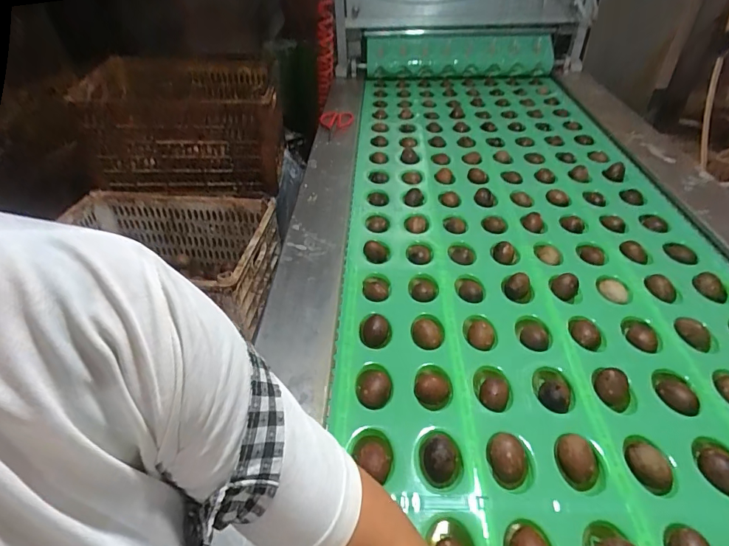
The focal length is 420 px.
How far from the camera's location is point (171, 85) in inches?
49.42

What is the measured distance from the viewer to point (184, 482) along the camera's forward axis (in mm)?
239

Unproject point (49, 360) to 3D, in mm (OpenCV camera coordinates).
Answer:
(-130, 36, 175)

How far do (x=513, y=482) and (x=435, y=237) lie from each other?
49.2 centimetres

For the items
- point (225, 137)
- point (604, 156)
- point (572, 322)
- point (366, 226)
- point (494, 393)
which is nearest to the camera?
point (494, 393)

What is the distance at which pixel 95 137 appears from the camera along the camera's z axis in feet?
3.584

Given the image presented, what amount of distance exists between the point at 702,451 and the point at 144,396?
610mm

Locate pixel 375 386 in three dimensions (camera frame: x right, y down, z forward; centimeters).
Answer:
(1.5, 15.3, 57.4)

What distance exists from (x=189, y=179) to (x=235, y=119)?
0.709ft

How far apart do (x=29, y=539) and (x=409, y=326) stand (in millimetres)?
543

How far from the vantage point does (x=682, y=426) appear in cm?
53.7

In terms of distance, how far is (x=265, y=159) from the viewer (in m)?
1.091

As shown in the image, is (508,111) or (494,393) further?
(508,111)

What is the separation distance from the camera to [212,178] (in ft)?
3.646

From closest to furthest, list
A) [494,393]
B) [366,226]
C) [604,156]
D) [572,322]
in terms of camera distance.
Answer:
[494,393], [572,322], [366,226], [604,156]

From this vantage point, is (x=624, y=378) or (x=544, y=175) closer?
(x=624, y=378)

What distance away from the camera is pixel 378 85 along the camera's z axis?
70.21 inches

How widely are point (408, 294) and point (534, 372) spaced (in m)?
0.238

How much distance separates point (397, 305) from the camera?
711mm

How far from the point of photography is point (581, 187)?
3.427 ft

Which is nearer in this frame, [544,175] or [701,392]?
[701,392]

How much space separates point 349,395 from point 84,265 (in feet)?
1.410

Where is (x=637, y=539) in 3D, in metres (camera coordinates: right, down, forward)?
(0.278, 0.272, 0.434)
